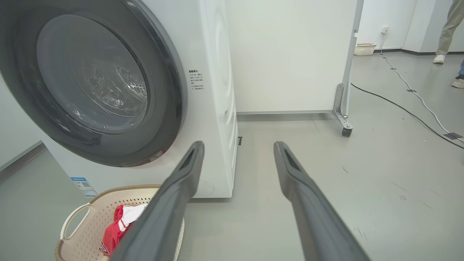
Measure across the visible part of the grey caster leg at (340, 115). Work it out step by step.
True size ≈ 24.1 cm
Edge pixels: (336, 90), (345, 136)
Apparent size = sqrt((345 - 336)^2 + (136 - 90)^2) = 47 px
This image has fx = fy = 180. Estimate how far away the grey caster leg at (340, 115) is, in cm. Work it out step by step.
Distance from the camera = focal length * true size / apparent size = 180 * 24.1 / 47 = 92.3 cm
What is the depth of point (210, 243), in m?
0.504
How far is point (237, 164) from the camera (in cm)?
77.9
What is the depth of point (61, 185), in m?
0.791
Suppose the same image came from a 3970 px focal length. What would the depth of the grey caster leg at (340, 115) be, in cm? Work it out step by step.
Distance from the camera = focal length * true size / apparent size = 3970 * 24.1 / 47 = 2035.7 cm
